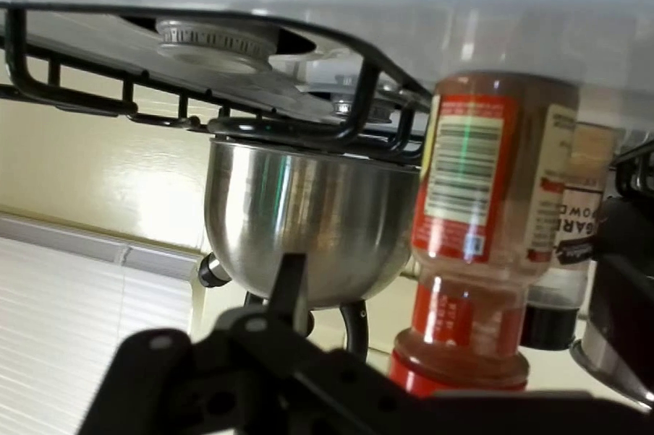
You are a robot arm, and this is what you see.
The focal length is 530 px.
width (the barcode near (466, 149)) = 2.0 centimetres.
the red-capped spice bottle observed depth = 15.1 centimetres.
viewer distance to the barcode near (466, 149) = 15.6 centimetres.
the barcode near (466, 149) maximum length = 3.1 centimetres.
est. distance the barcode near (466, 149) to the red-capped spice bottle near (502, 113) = 1.4 centimetres.
